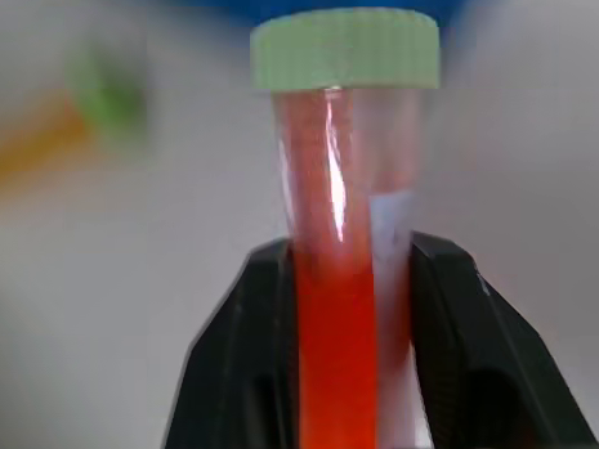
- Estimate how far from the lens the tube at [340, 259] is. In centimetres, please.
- About 8.7 centimetres
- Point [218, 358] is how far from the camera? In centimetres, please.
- About 6.7 centimetres
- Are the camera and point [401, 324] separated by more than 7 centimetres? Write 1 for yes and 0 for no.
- 1
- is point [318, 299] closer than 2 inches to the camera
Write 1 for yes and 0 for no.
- 0
